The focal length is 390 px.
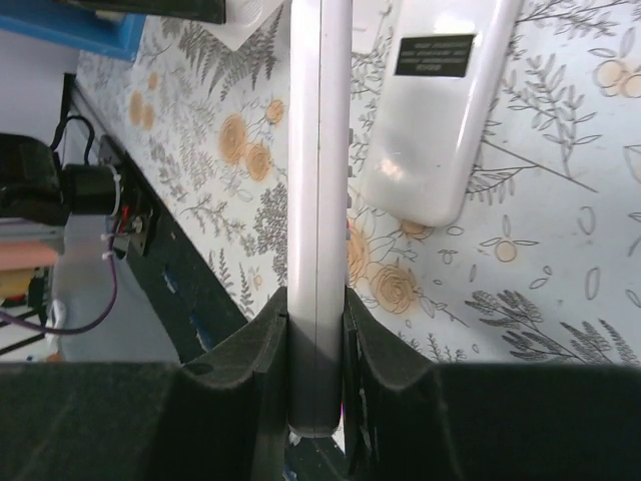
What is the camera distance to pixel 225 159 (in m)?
0.330

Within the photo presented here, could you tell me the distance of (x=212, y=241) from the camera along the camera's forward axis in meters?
0.353

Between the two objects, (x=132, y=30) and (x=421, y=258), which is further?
(x=132, y=30)

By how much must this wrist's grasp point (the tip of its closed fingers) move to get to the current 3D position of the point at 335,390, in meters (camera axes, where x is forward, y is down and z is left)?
(-0.038, 0.022, -0.005)

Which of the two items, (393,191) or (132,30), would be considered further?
(132,30)

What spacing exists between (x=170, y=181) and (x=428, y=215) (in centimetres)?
30.9

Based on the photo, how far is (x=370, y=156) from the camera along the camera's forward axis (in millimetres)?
202

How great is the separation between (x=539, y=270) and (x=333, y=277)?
10.6 centimetres

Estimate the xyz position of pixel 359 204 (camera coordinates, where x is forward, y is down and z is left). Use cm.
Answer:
(23.2, -2.3, -2.2)

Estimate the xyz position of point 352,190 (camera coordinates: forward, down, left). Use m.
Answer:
(0.235, -0.032, -0.019)

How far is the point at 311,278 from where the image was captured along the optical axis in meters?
0.108

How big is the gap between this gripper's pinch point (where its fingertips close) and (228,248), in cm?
20.1

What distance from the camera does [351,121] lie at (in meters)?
0.232

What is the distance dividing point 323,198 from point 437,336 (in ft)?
0.418

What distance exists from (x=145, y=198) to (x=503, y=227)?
0.390 meters

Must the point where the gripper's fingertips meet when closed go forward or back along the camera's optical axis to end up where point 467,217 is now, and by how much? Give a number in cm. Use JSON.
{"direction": "forward", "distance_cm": 3.7}

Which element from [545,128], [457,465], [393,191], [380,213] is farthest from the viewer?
[380,213]

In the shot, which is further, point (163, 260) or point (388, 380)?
point (163, 260)

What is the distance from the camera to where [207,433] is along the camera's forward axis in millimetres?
50

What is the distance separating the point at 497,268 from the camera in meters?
0.178

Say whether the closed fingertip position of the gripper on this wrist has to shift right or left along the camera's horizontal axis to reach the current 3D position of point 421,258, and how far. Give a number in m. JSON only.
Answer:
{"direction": "right", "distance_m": 0.053}

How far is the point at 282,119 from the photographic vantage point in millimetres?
275

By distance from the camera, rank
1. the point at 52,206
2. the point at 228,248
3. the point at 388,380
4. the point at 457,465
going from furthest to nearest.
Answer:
the point at 52,206 → the point at 228,248 → the point at 388,380 → the point at 457,465

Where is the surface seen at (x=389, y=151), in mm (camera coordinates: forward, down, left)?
(193, -46, -33)

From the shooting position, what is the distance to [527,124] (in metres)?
0.165

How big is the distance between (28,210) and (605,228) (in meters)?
0.484
